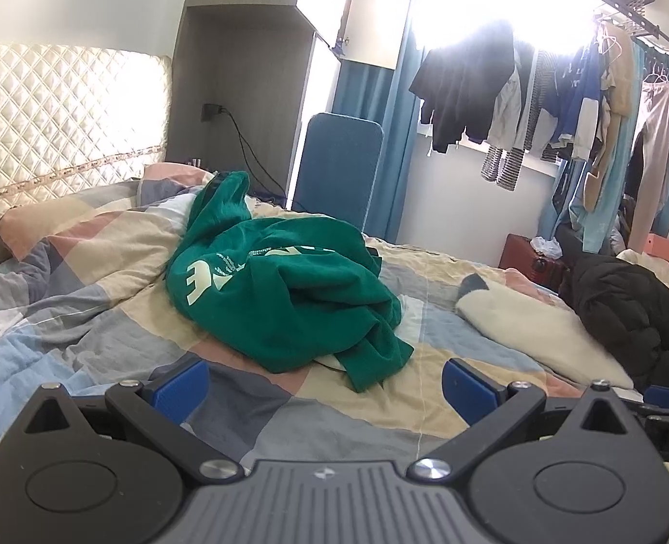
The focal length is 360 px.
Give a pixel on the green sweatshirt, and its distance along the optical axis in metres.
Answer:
(288,288), 0.617 metres

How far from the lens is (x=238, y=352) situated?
0.59m

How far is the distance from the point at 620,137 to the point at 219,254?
2.12m

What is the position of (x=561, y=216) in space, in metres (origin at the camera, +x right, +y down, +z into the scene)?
(1.722, -0.428, 2.366)

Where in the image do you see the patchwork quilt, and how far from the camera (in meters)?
[85, 322], 0.534 meters

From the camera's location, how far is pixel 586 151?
1.39 m

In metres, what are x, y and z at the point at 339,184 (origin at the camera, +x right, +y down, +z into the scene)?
(0.024, -0.456, 1.864)

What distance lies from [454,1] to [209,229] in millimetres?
2518

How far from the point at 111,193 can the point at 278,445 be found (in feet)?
2.99

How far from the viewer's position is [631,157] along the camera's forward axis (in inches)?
62.43

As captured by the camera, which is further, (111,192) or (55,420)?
(111,192)

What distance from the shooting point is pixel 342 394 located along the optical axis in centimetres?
55.0

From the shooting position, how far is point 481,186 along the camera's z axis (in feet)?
8.97

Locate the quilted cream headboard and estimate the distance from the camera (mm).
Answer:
[47,119], 694 mm

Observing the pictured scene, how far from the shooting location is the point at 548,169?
2.52 meters

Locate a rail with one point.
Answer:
(632, 12)

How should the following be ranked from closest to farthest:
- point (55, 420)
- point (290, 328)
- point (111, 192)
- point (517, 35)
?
point (55, 420) → point (290, 328) → point (111, 192) → point (517, 35)

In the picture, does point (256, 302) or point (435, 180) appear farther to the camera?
point (435, 180)

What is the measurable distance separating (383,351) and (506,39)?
5.463 ft

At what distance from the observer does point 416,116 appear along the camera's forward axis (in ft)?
8.26

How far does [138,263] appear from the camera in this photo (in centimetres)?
68.2
